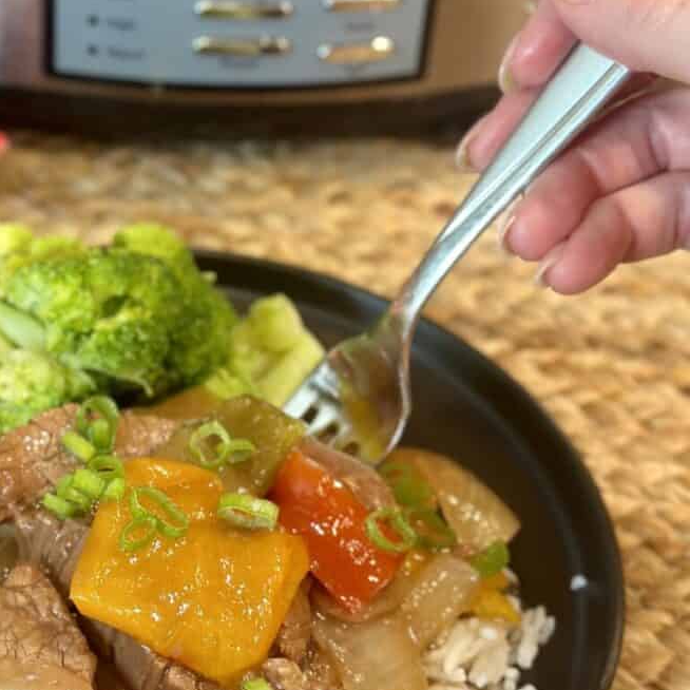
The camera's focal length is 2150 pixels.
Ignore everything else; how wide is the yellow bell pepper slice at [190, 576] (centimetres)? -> 4.1 centimetres
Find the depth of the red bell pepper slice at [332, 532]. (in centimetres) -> 52.6 centimetres
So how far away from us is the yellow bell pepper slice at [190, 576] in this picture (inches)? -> 19.6 inches
